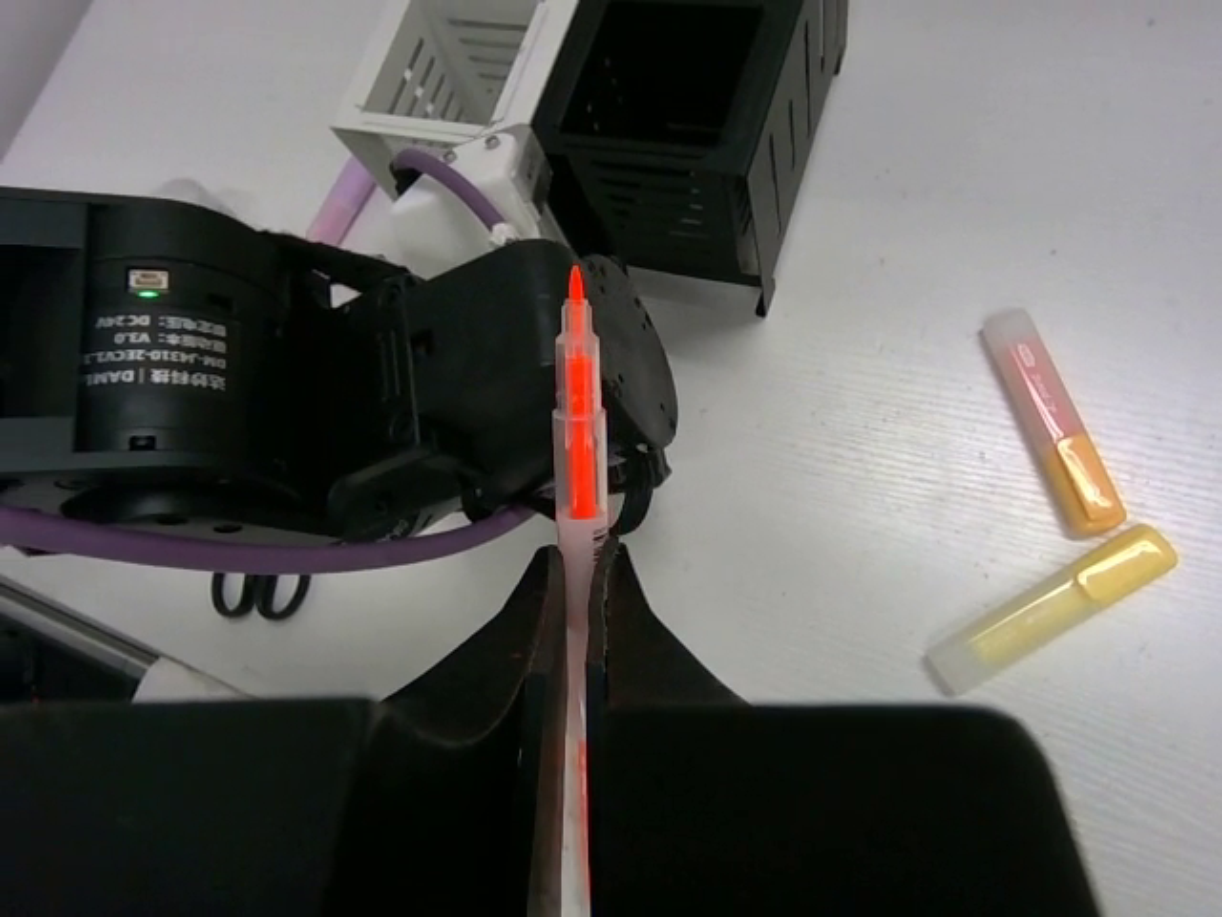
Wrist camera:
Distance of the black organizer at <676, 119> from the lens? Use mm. 421 mm
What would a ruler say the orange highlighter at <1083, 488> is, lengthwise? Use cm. 12.1 cm
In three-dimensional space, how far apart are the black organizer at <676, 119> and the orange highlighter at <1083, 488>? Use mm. 284 mm
